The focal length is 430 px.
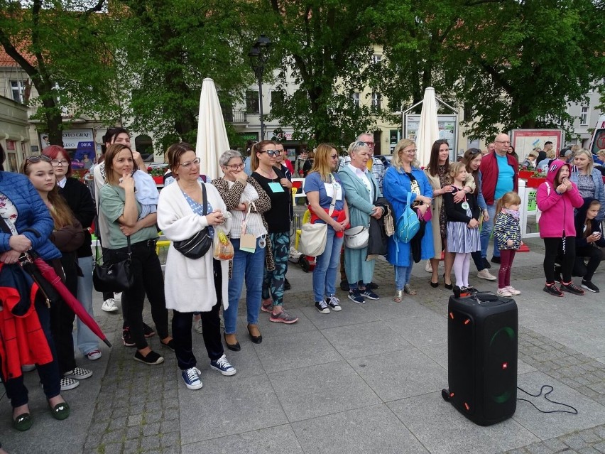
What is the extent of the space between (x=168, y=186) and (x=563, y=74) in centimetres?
1730

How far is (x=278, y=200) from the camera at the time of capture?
169 inches

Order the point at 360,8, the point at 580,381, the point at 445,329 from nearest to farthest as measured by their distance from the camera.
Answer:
the point at 580,381
the point at 445,329
the point at 360,8

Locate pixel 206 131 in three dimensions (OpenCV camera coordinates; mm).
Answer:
(-1310, -1305, 5922)

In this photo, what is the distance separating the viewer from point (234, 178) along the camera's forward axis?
3969 mm

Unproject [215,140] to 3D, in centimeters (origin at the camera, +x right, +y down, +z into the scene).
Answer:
(-120, -119, 594)

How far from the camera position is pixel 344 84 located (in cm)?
1630

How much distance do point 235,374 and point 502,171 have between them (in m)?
5.25

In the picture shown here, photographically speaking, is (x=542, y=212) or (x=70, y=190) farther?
(x=542, y=212)

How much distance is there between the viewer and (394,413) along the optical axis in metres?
3.05

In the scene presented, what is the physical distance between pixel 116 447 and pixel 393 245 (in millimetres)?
3731

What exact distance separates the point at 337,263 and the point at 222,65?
11.1 meters

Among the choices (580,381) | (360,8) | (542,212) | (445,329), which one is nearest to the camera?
(580,381)

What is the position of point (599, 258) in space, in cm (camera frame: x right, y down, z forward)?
(394, 41, 572)

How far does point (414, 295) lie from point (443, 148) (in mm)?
1964

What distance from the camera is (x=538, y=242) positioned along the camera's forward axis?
863 centimetres

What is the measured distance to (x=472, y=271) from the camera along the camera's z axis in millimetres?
6746

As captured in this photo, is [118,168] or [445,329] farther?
[445,329]

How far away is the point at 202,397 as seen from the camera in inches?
131

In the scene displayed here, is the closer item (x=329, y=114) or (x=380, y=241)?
(x=380, y=241)

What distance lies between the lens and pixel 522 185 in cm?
838

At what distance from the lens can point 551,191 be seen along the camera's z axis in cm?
545

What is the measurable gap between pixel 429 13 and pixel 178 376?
14778 millimetres
